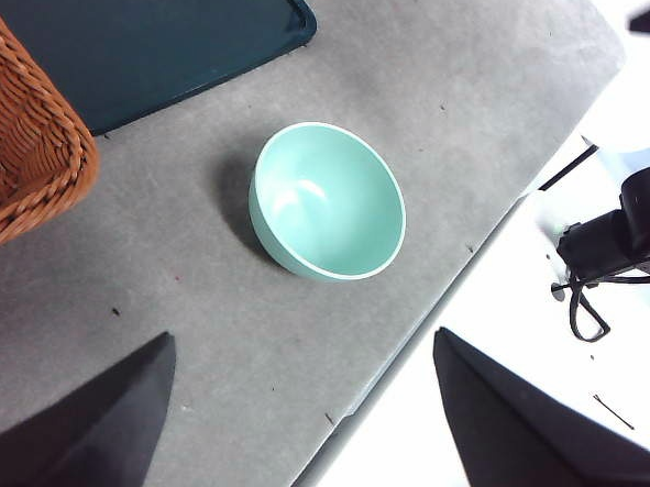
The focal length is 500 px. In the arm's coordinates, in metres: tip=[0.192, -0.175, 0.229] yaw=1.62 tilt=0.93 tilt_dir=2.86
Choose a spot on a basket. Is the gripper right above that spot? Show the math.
Basket: pixel (20, 148)
Going straight down, the gripper lands at: (161, 435)
Gap right in the picture ≈ -0.106 m
Gap up in the picture ≈ 0.143 m
Picture right, in the arm's axes = (cos(yaw), sin(yaw)) = (cos(1.62), sin(1.62)) = (-0.049, 0.999)
Picture up, in the arm's axes = (-sin(yaw), cos(yaw)) = (-0.999, -0.049)
Move = gap right · picture right + gap up · picture up = -0.106 · (-0.049, 0.999) + 0.143 · (-0.999, -0.049) = (-0.138, -0.113) m
Goal = tip + move = (0.192, -0.175) + (-0.138, -0.113) = (0.054, -0.288) m
Length of the move = √((-0.138)² + (-0.113)²) = 0.178 m
Lined up (within 0.02 m)? 0.178 ≥ 0.02, so no
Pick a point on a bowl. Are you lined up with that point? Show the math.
Bowl: pixel (326, 200)
Going straight down, the gripper lands at: (161, 435)
Gap right in the picture ≈ 0.106 m
Gap up in the picture ≈ 0.180 m
Picture right, in the arm's axes = (cos(yaw), sin(yaw)) = (cos(1.62), sin(1.62)) = (-0.049, 0.999)
Picture up, in the arm's axes = (-sin(yaw), cos(yaw)) = (-0.999, -0.049)
Move = gap right · picture right + gap up · picture up = 0.106 · (-0.049, 0.999) + 0.180 · (-0.999, -0.049) = (-0.185, 0.097) m
Goal = tip + move = (0.192, -0.175) + (-0.185, 0.097) = (0.007, -0.078) m
Length of the move = √((-0.185)² + 0.097²) = 0.209 m
Lined up (within 0.02 m)? 0.209 ≥ 0.02, so no
